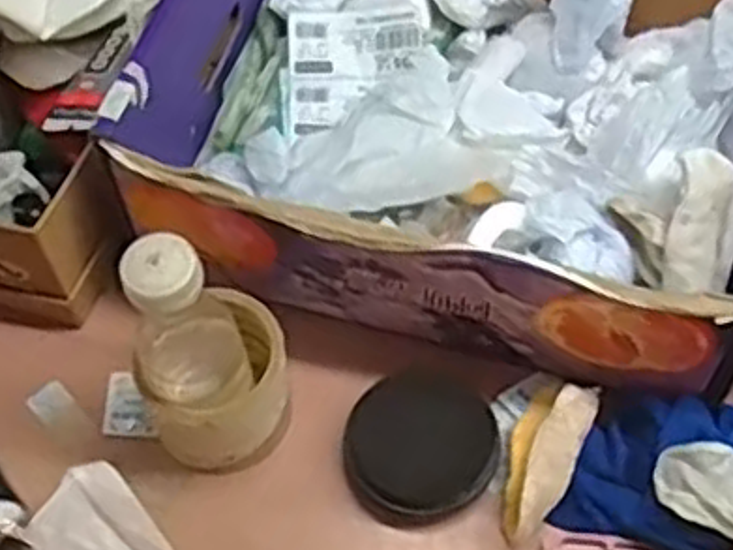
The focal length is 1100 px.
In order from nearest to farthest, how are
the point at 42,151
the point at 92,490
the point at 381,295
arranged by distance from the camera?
the point at 92,490 → the point at 381,295 → the point at 42,151

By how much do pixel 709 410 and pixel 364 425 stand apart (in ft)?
0.694

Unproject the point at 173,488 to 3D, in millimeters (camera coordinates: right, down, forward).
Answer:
(-121, 134, 691)

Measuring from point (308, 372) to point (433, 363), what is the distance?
87mm

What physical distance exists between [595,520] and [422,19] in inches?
15.03

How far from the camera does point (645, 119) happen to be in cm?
71.1

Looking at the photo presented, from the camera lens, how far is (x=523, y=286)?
0.628 meters

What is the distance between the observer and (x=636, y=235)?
2.249ft

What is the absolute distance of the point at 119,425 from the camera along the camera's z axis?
2.341ft

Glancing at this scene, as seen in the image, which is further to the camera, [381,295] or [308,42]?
[308,42]

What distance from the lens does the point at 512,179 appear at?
72.5 cm

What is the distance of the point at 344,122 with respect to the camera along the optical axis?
0.789 metres

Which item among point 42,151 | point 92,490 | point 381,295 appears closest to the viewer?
point 92,490

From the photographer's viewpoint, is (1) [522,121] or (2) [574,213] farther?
(1) [522,121]

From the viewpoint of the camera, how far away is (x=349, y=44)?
2.693 feet

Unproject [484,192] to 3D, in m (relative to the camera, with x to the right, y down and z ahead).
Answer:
(0.081, -0.056, 0.753)

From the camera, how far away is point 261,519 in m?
0.685

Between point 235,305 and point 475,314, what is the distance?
5.74 inches

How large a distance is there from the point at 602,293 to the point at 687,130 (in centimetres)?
16.7

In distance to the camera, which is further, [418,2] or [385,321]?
[418,2]

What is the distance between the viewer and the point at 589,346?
671 mm

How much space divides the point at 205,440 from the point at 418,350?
0.511 ft

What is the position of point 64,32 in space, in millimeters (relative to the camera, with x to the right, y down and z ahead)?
(-207, -166, 764)
